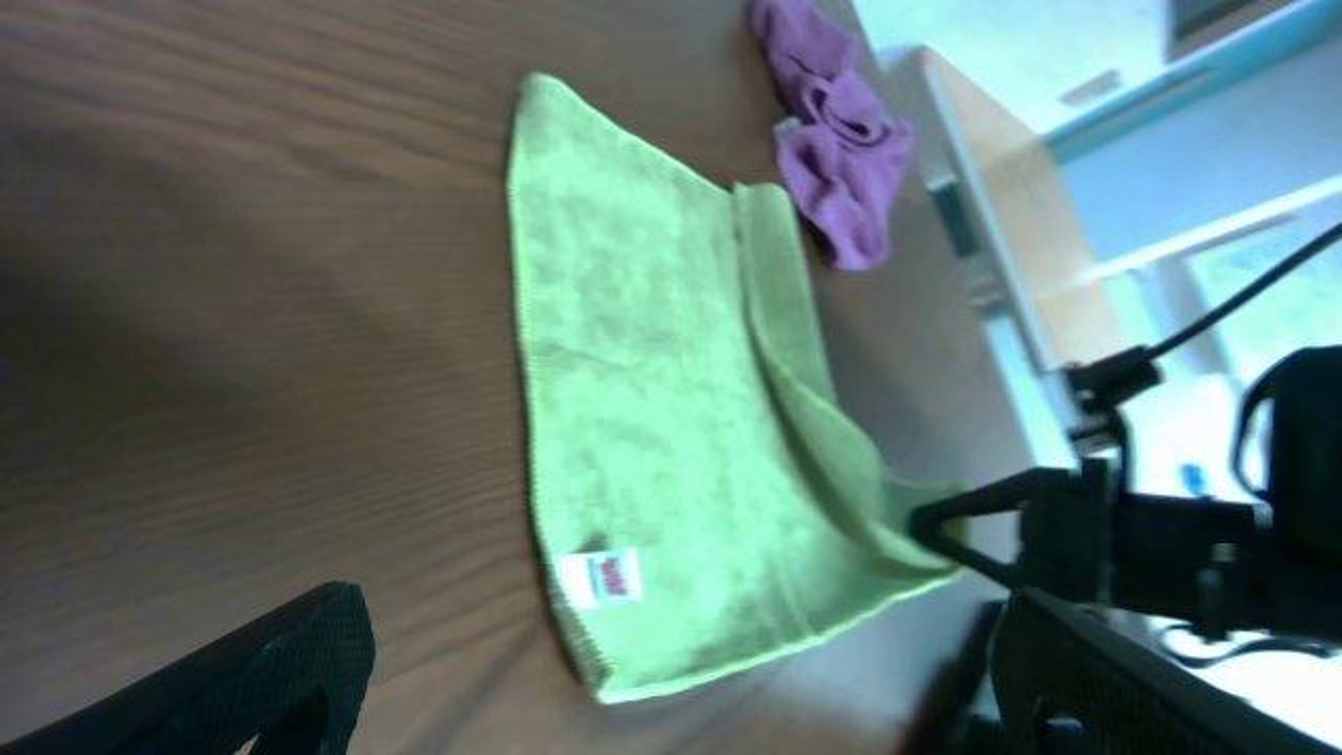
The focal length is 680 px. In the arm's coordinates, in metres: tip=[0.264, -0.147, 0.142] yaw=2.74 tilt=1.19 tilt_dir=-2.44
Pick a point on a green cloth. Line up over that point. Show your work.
Green cloth: at (705, 464)
Where the gripper would land: (245, 685)
Gap right in the image ≈ 0.192 m
Gap up in the image ≈ 0.125 m
Image right, in the arm's axes = (cos(yaw), sin(yaw)) = (cos(2.74), sin(2.74)) = (-0.920, 0.391)
Image up, in the arm's axes = (-sin(yaw), cos(yaw)) = (-0.391, -0.920)
Move = gap right × image right + gap up × image up = 0.192 × (-0.920, 0.391) + 0.125 × (-0.391, -0.920) = (-0.226, -0.040) m
Goal = tip + move = (0.264, -0.147) + (-0.226, -0.040) = (0.038, -0.187) m
Length of the move = √((-0.226)² + (-0.040)²) = 0.230 m
Already lined up (within 0.02 m)? 0.230 ≥ 0.02, so no
